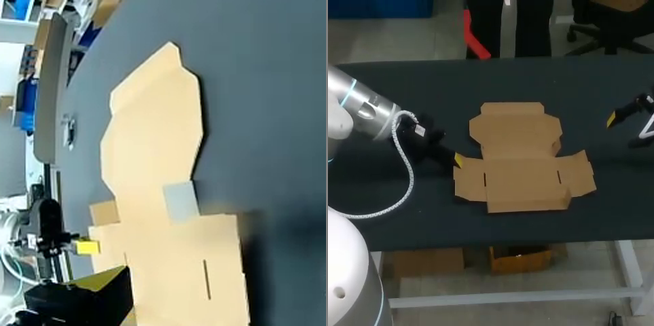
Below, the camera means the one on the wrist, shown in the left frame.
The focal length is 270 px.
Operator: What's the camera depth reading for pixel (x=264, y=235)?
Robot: approximately 20.4cm
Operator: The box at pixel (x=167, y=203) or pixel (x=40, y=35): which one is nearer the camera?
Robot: the box at pixel (x=167, y=203)
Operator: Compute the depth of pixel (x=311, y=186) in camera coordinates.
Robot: approximately 17.1cm
